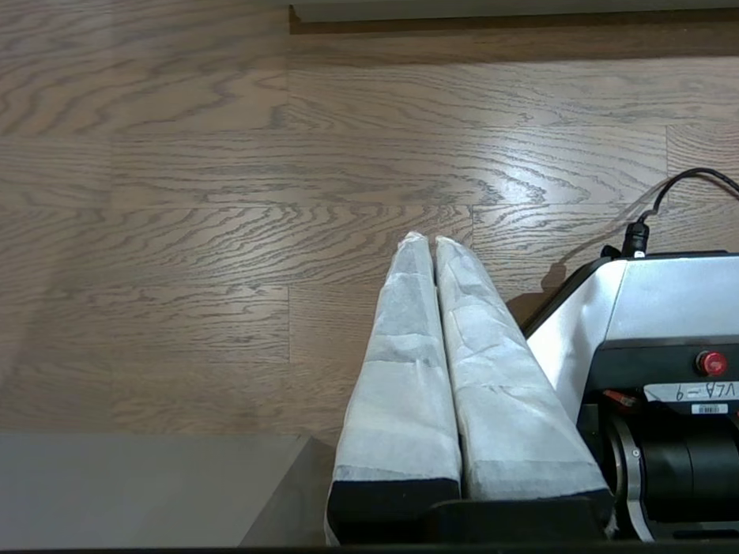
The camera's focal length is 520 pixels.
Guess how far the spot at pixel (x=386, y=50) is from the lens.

The camera is 33.9 in from the spot at pixel (x=386, y=50).

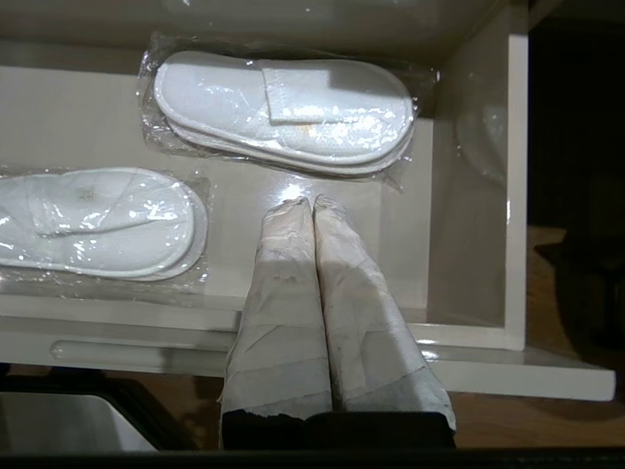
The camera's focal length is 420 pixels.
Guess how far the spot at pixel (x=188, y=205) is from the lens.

The camera is 16.5 in from the spot at pixel (x=188, y=205).

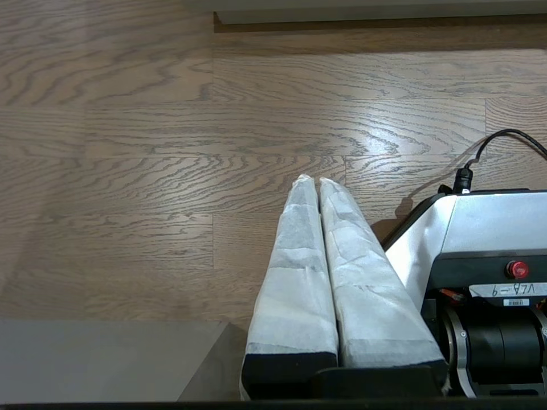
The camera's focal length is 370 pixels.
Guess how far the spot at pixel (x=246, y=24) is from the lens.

The camera is 34.3 in from the spot at pixel (x=246, y=24).

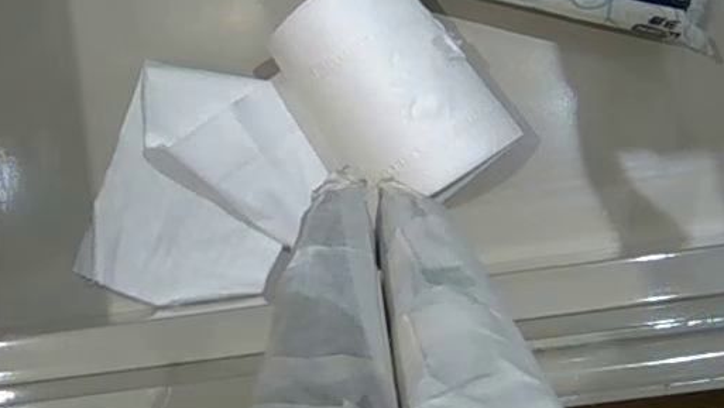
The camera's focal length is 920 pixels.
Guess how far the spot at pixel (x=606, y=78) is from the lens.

The camera is 17.8 in from the spot at pixel (x=606, y=78).

